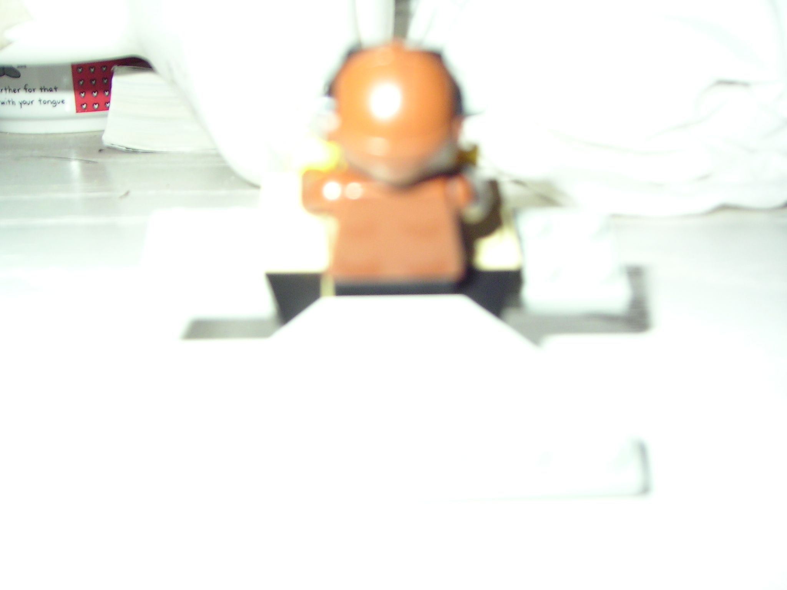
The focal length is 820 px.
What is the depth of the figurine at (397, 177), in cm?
9.6
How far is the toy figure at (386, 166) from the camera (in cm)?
9.6
